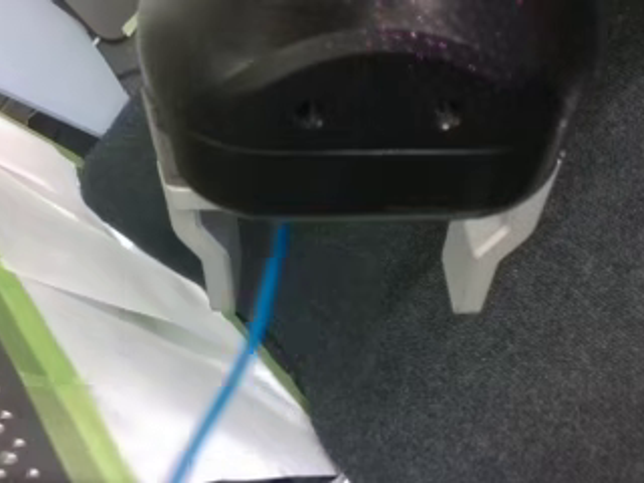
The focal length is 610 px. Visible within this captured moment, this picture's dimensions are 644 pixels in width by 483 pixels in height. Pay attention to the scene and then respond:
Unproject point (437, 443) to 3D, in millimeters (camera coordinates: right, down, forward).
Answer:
(111, 194, 584)

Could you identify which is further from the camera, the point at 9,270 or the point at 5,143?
the point at 5,143

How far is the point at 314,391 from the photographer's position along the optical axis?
2.370 feet

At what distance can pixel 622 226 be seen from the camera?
0.573 meters

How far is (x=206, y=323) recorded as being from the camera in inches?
28.65

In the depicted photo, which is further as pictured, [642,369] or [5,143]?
[5,143]

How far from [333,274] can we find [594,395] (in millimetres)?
350

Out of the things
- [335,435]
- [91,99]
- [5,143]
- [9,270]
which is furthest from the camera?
[91,99]

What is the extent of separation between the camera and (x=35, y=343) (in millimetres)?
401

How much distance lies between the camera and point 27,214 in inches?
23.86

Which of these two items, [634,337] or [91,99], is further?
[91,99]

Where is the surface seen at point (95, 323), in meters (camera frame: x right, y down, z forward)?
(-0.188, 0.068, 0.500)

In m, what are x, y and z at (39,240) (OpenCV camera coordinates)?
(-0.266, -0.001, 0.569)

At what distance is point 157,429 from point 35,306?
12.9cm

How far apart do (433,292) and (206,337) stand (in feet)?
0.842

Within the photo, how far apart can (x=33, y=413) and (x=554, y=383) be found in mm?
437

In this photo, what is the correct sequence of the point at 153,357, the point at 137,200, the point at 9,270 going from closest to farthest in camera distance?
the point at 9,270, the point at 153,357, the point at 137,200

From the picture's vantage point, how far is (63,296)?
0.494 m

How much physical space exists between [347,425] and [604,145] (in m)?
0.374

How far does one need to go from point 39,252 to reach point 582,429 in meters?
0.510

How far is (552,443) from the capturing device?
552 mm

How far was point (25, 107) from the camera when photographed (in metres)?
0.884

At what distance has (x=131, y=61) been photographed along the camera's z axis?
1270mm
